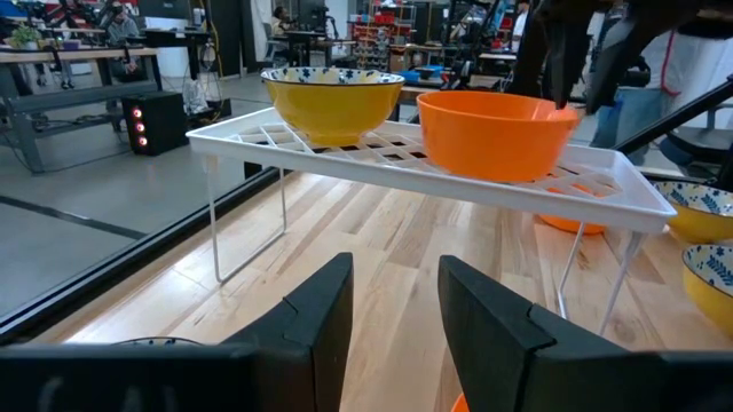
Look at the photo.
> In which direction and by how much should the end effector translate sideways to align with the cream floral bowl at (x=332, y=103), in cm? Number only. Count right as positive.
-3.9
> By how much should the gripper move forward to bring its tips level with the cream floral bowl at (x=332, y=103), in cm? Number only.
19.2
